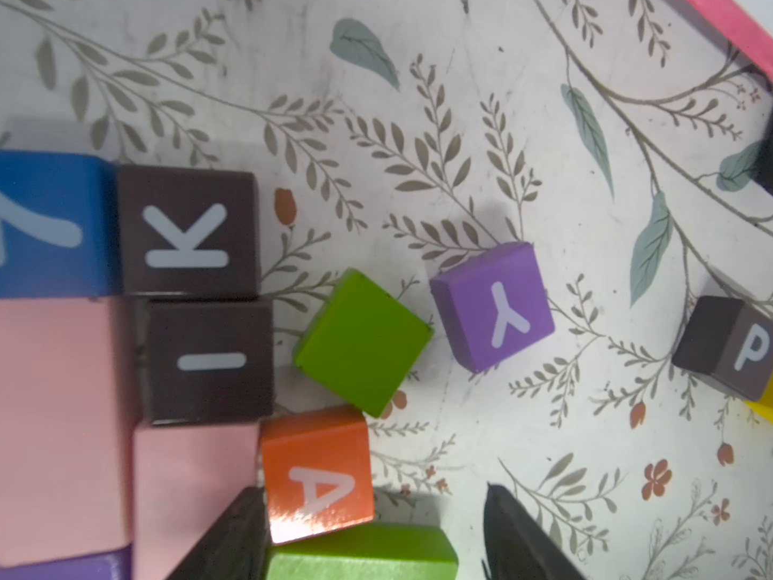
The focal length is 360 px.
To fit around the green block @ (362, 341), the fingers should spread 1.2 in.
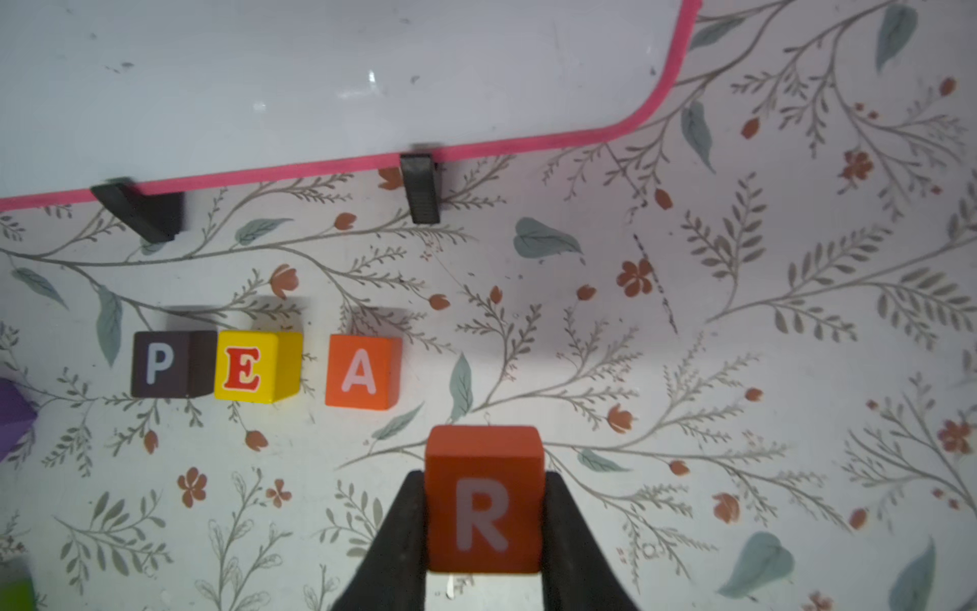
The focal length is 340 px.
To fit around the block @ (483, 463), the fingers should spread 1.1 in.
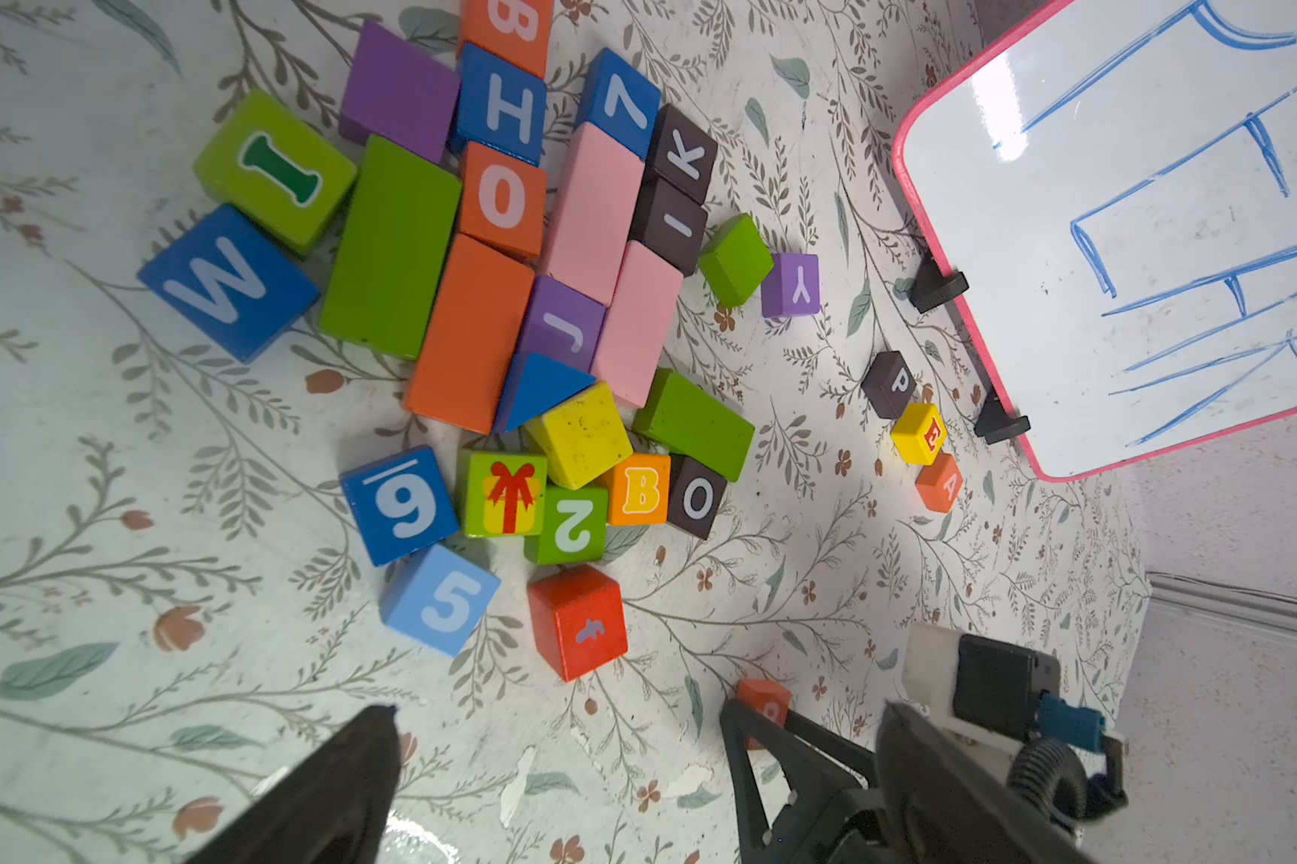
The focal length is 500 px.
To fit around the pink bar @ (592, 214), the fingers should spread 1.2 in.
